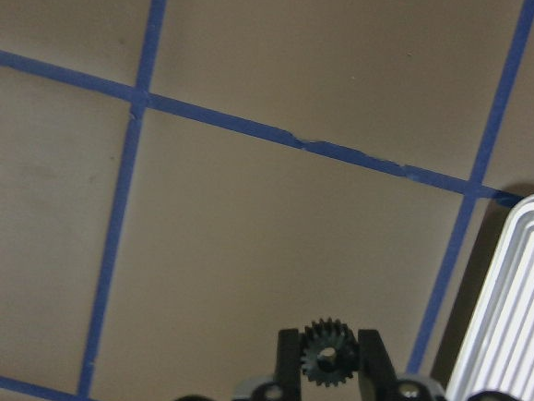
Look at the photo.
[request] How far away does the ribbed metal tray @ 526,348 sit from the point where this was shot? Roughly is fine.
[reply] 33cm.
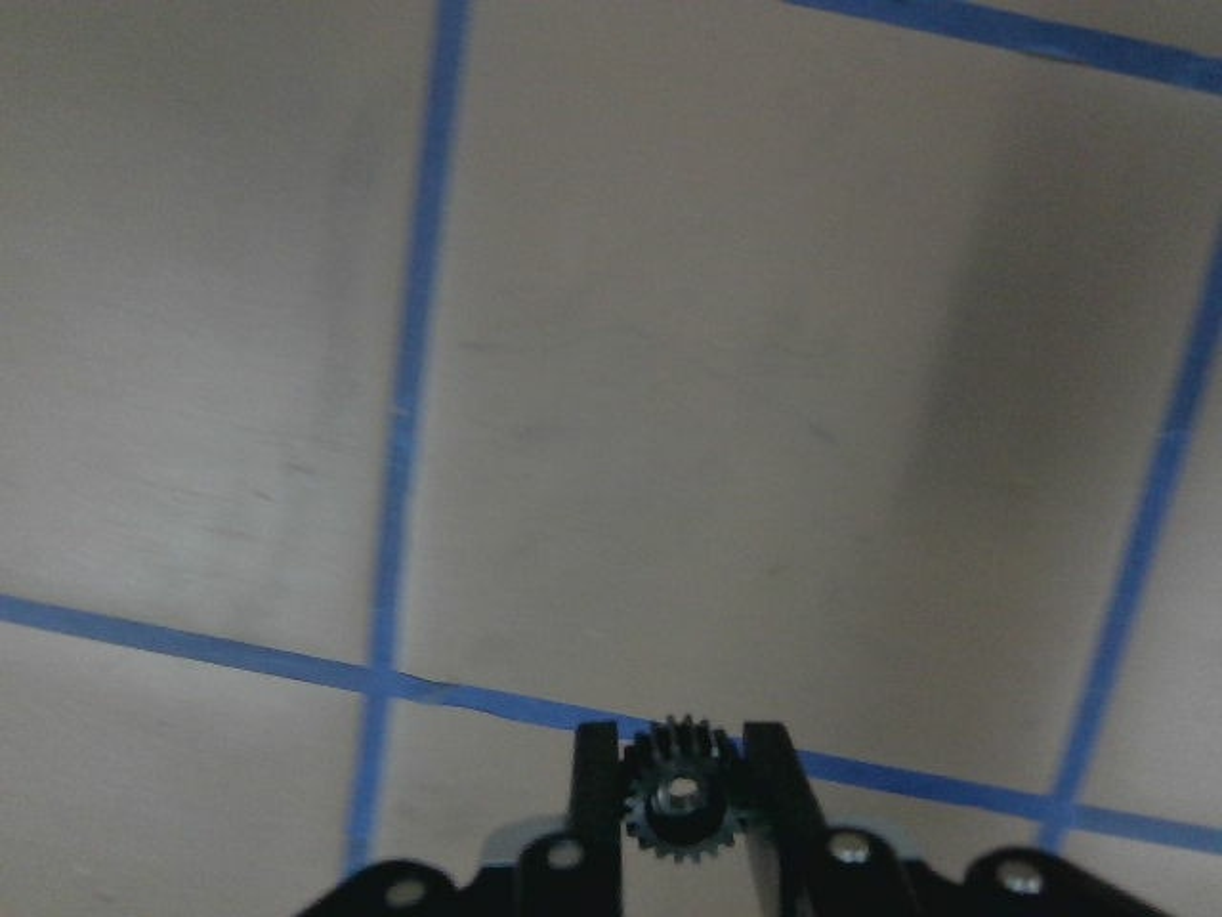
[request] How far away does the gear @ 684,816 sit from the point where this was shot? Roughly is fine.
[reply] 15cm.
